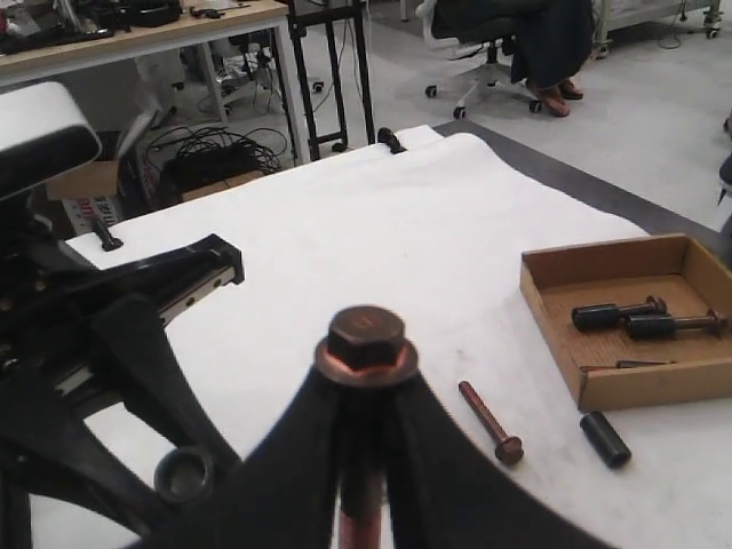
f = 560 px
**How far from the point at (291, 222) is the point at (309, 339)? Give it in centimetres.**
21.3cm

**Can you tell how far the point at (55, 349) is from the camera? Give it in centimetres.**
20.4cm

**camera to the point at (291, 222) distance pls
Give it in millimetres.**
677mm

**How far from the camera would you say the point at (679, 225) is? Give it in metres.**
0.598m

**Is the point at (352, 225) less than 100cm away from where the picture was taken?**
yep

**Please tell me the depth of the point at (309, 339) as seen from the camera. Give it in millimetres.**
502mm

